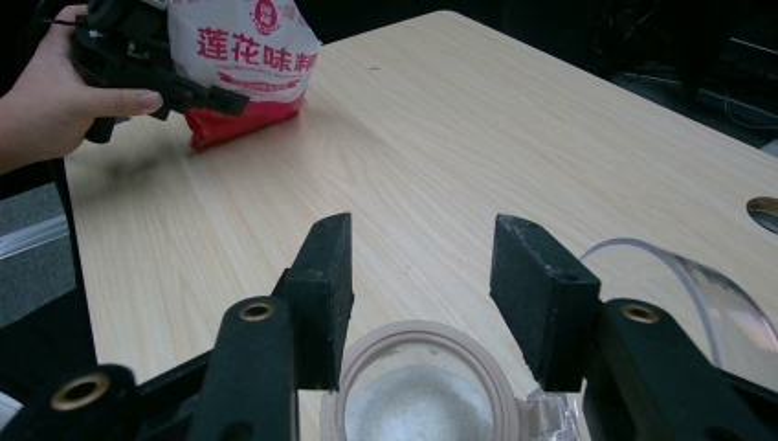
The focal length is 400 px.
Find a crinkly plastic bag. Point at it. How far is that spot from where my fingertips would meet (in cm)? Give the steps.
Where the fingertips would meet: pixel (419, 243), depth ~ 11.2 cm
Crinkly plastic bag: pixel (244, 41), depth ~ 35.1 cm
Forward = object depth - fingertip depth = 35.1 - 11.2 = 23.9 cm
Right of the fingertips ~ -13.6 cm
Down from the fingertips ~ -16.4 cm
Total distance = sqrt(forward**2 + right**2 + down**2) = sqrt(23.9**2 + (-13.6)**2 + (-16.4)**2) = 32.0 cm
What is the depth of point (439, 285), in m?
0.306
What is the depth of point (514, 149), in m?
0.414
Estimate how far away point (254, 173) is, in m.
0.403
